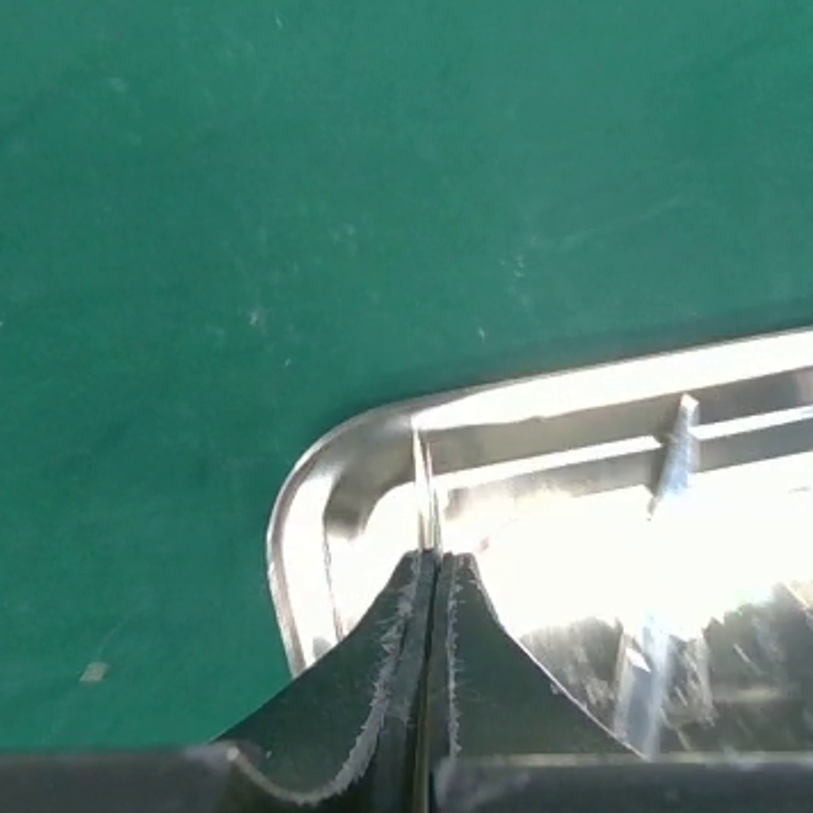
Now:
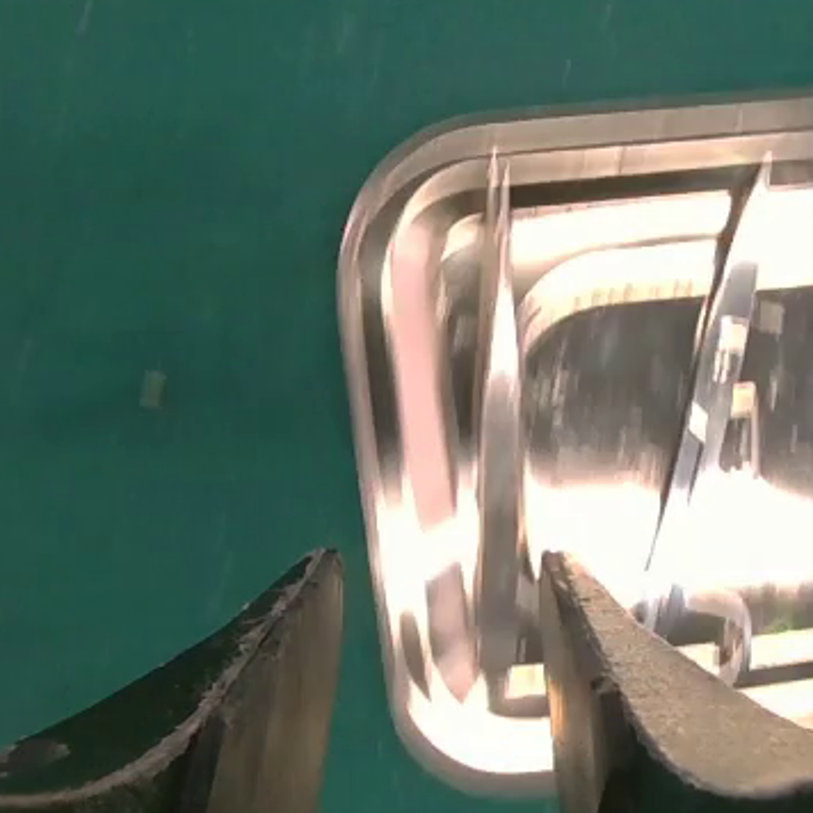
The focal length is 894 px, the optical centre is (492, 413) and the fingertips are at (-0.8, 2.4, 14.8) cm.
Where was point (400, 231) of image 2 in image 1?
[326, 510]
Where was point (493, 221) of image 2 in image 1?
[419, 492]
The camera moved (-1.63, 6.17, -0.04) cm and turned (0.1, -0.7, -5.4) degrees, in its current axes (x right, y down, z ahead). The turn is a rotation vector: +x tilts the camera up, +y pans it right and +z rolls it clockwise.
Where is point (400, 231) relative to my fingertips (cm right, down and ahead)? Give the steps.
In image 1: (326, 510)
Lens distortion: small
With the camera's turn undone = (326, 510) rotated by (-0.1, 0.7, 5.4) degrees = (329, 496)
Disparity in y = 496 - 231 = 265 px
Pixels from centre = 496 - 413 = 83 px
Depth = (focal length × move down - pixels from centre × move ahead) / disparity = (894 × 6.17 - 83 × (-0.04)) / 265 = (5515.98 - (-3.32)) / 265 = 5519.3 / 265 = 20.8 cm
Right of the camera = (x - centre x) × depth / focal length = (400 - 492) × 20.8 / 894 = -2.1 cm
Down from the camera = (y - centre y) × depth / focal length = (231 - 413) × 20.8 / 894 = -4.2 cm
Offset = (right, down, depth) - fingertips = (-2.1, -4.2, 20.8) - (-0.8, 2.4, 14.8) = (-1.3, -6.6, 6.0) cm
Would closing now pinch that exact spot? no
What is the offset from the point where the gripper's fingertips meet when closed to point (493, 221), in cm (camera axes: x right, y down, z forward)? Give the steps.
In image 1: (419, 492)
Lens distortion: small
With the camera's turn undone = (419, 492) rotated by (-0.1, 0.7, 5.4) degrees = (423, 487)
Disparity in y = 487 - 221 = 266 px
Pixels from centre = 487 - 413 = 74 px
Depth = (focal length × move down - pixels from centre × move ahead) / disparity = (894 × 6.17 - 74 × (-0.04)) / 266 = (5515.98 - (-2.96)) / 266 = 5518.94 / 266 = 20.7 cm
Right of the camera = (x - centre x) × depth / focal length = (493 - 492) × 20.7 / 894 = 0.0 cm
Down from the camera = (y - centre y) × depth / focal length = (221 - 413) × 20.7 / 894 = -4.4 cm
Offset = (right, down, depth) - fingertips = (0.0, -4.4, 20.7) - (-0.8, 2.4, 14.8) = (0.8, -6.8, 5.9) cm
Would closing now pinch that exact spot? no
